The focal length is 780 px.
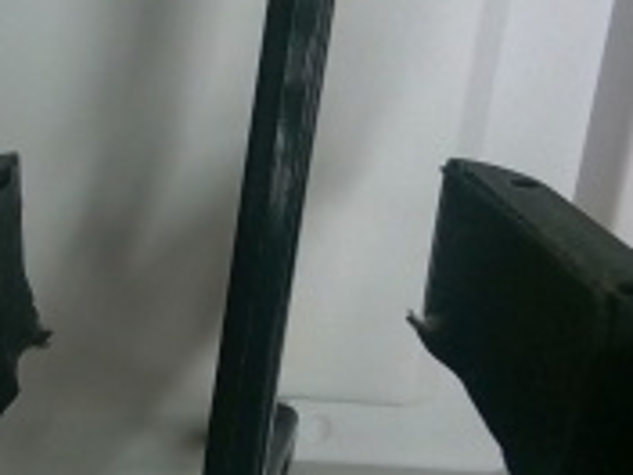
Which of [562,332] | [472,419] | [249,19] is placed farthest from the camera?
[472,419]

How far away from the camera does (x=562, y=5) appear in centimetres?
15.2

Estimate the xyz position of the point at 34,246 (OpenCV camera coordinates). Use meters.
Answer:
(-0.051, 0.002, 0.136)

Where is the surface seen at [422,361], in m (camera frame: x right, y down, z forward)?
(0.019, 0.024, 0.159)

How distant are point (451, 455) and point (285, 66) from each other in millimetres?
101

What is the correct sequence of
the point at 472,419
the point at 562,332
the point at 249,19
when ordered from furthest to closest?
the point at 472,419 > the point at 249,19 > the point at 562,332

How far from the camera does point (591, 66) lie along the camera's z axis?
156mm

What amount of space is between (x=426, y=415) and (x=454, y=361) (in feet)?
0.203

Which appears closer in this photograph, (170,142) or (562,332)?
(562,332)

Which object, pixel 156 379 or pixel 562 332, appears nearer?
pixel 562 332

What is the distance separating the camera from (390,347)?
157 mm

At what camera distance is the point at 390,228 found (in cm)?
15.2

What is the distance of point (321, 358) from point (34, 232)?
5.9 cm

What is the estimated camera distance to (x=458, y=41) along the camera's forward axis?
0.148 metres

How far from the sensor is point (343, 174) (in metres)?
0.147

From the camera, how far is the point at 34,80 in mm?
128

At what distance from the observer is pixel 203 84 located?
13.7cm

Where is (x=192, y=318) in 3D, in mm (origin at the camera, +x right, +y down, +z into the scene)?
(-23, 15, 146)

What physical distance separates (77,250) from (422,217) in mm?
65

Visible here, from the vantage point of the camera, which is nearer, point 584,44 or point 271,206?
point 271,206

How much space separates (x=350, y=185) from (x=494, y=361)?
0.196ft

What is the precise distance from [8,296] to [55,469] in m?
0.067

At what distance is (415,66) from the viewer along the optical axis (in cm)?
14.7
